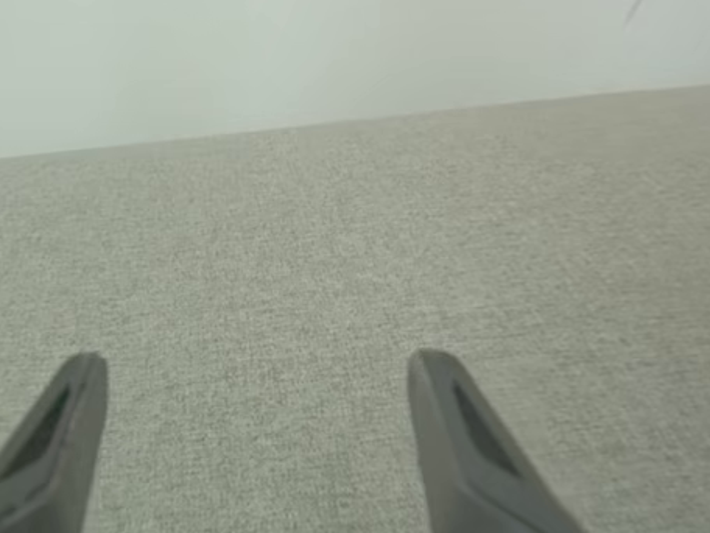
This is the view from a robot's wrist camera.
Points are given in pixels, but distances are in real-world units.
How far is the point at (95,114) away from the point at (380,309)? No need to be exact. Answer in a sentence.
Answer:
A straight line from the point at (95,114) to the point at (380,309) would be 0.35 meters long.
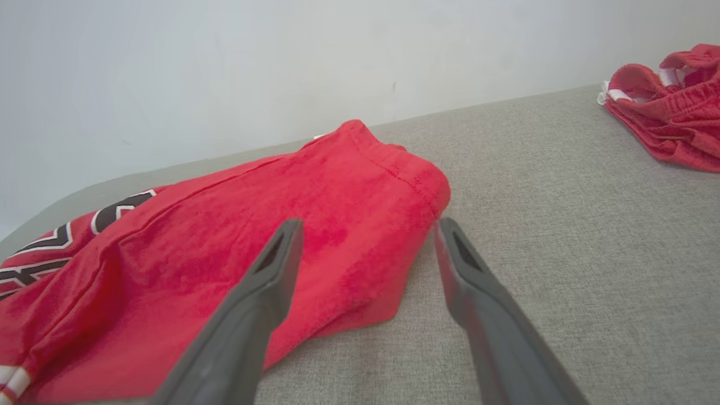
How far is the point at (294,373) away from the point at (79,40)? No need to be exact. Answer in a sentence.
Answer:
A straight line from the point at (294,373) to the point at (79,40) would be 0.71 meters long.
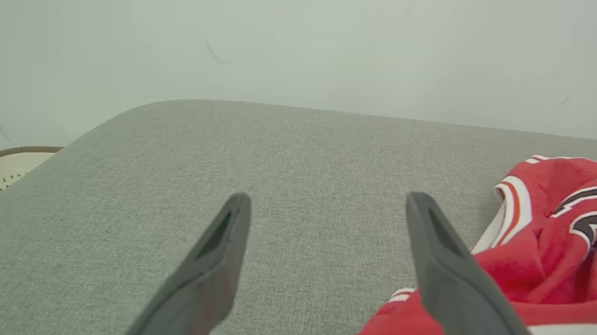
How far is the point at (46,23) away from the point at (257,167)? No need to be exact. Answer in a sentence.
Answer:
A straight line from the point at (46,23) to the point at (257,167) would be 0.55 meters long.
